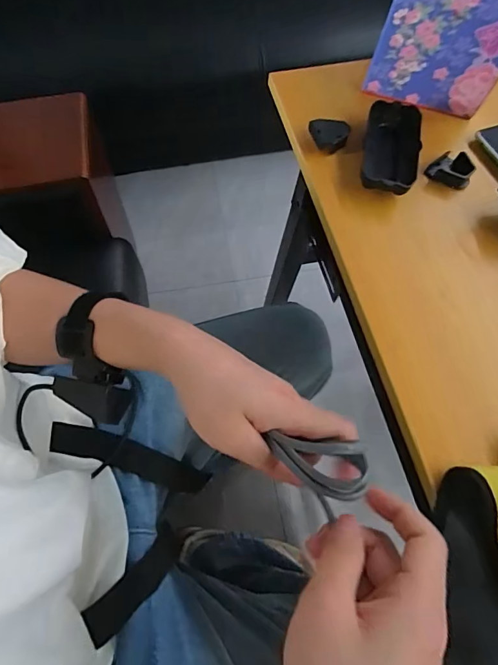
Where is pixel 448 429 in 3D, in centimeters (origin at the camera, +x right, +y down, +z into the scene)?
(14.9, 6.5, 36.2)

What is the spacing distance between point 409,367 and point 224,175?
1006mm

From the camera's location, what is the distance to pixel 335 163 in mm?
425

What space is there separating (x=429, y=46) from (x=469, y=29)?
0.036 m

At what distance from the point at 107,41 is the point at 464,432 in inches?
55.43

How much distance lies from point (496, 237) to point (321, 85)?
0.861 ft

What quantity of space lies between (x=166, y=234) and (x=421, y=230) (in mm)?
914

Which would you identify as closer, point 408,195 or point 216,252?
point 408,195

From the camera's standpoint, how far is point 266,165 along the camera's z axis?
1228 millimetres

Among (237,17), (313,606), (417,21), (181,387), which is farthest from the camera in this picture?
(237,17)

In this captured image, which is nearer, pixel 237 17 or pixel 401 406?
pixel 401 406

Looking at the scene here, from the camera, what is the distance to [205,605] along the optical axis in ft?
1.683

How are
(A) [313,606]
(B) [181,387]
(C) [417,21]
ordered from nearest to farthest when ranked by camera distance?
(A) [313,606]
(B) [181,387]
(C) [417,21]

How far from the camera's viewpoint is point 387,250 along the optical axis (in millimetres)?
406

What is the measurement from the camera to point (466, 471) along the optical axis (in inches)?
13.01

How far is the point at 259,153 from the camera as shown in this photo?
1.223 meters

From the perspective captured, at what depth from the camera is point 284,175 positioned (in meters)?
1.220

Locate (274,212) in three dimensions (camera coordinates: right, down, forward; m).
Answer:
(0.069, -0.371, 1.219)

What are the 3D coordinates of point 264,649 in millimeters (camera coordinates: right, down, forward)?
(9, 303, 495)

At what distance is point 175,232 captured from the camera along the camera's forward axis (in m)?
1.211

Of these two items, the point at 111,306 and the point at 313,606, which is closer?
the point at 313,606

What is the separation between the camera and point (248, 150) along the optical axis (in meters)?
1.182

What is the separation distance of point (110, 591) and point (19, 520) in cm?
18.7
